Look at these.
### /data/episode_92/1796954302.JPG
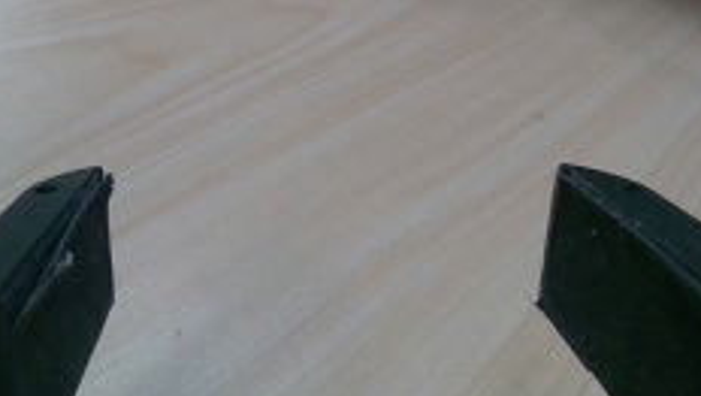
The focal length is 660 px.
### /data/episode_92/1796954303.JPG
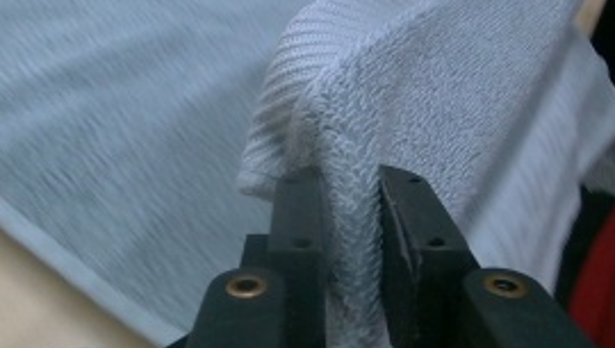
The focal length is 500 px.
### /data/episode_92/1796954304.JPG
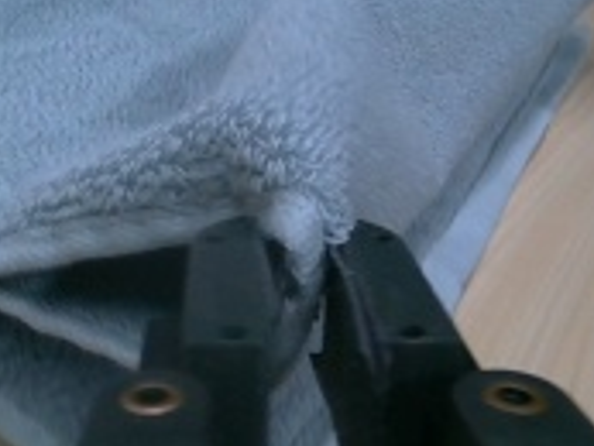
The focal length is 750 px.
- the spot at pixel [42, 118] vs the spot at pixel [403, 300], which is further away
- The spot at pixel [42, 118].
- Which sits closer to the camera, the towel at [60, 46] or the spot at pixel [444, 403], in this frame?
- The spot at pixel [444, 403].
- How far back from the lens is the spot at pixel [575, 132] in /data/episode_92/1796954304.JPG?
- 14 in.
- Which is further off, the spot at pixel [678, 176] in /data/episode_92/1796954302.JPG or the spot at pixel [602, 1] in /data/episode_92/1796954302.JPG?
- The spot at pixel [602, 1] in /data/episode_92/1796954302.JPG.
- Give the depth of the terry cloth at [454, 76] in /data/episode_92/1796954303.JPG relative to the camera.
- 7 in.
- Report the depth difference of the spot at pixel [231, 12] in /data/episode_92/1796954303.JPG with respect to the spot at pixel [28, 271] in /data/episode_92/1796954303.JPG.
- 5 in.
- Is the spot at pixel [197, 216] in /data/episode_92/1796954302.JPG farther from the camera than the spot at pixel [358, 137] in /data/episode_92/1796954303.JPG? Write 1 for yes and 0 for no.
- 1
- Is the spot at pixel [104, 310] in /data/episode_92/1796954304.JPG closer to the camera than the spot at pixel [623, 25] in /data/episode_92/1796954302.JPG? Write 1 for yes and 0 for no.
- 1
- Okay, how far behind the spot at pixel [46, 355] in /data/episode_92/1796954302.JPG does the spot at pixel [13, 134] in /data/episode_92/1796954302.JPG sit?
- 4 in.
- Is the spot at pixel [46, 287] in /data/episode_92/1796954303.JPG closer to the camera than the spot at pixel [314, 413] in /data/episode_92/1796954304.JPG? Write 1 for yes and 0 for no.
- 1
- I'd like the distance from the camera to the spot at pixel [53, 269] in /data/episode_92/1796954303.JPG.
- 6 in.
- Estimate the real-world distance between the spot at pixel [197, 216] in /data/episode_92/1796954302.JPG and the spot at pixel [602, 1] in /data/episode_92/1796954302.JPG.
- 11 in.
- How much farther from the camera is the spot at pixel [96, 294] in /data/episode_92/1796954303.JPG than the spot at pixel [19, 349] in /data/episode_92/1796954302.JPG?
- 3 in.
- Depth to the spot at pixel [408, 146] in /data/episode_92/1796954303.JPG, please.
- 6 in.
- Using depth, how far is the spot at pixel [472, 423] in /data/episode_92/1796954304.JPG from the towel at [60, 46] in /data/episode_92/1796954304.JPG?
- 7 in.
